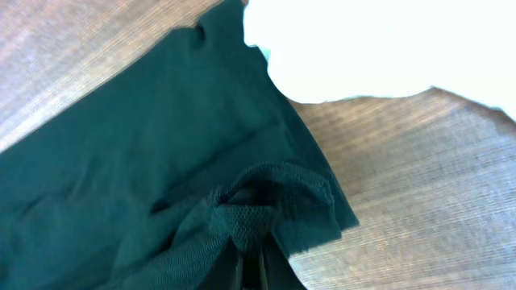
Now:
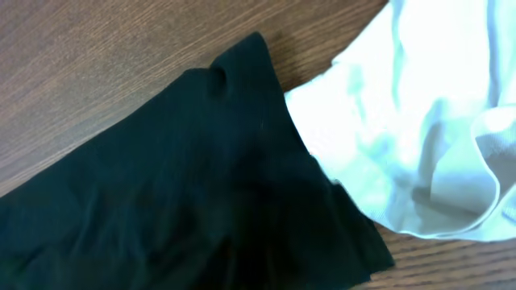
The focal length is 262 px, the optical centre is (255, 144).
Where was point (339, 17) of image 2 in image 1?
out of view
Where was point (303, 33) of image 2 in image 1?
out of view
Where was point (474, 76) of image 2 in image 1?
out of view
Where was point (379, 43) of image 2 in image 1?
out of view
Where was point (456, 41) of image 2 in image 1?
out of view
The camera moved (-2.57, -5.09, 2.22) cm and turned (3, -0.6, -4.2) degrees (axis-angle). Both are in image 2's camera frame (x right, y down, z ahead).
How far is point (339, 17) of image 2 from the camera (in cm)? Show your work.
In image 1: out of view, so can't triangulate
Depth by eye ≈ 13.9 cm
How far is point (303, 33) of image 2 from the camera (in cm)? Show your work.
In image 1: out of view, so can't triangulate
Depth by eye ≈ 14.6 cm
